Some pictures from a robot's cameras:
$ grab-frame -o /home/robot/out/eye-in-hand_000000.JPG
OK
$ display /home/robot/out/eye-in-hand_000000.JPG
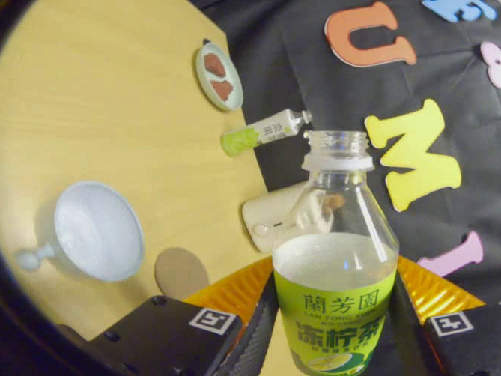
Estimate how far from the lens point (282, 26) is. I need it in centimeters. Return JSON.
{"result_cm": 63.7}

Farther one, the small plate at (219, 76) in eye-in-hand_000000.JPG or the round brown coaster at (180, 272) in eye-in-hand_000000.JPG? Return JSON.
{"result": "small plate"}

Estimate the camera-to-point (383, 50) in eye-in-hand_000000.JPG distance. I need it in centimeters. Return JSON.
{"result_cm": 56.3}

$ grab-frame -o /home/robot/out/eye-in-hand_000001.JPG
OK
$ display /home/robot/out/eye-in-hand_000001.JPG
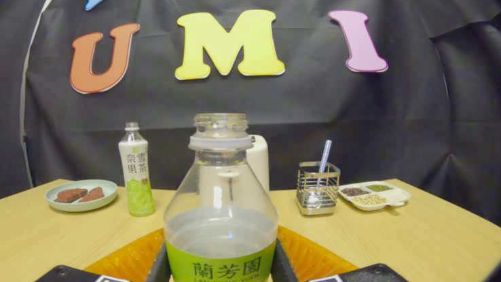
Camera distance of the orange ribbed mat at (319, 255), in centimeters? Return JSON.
{"result_cm": 10.1}

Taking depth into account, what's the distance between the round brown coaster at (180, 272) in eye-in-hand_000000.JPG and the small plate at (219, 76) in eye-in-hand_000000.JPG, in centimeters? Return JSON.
{"result_cm": 54.4}

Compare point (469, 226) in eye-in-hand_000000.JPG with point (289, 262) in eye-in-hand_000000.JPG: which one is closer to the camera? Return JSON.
{"result": "point (289, 262) in eye-in-hand_000000.JPG"}

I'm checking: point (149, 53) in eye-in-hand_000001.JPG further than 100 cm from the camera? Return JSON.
{"result": false}

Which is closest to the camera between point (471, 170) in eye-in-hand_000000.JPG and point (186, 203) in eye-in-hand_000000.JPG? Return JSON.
{"result": "point (186, 203) in eye-in-hand_000000.JPG"}

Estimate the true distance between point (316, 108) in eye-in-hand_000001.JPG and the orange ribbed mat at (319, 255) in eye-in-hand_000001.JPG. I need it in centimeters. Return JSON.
{"result_cm": 55.9}

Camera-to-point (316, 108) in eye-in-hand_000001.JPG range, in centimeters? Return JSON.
{"result_cm": 60.9}

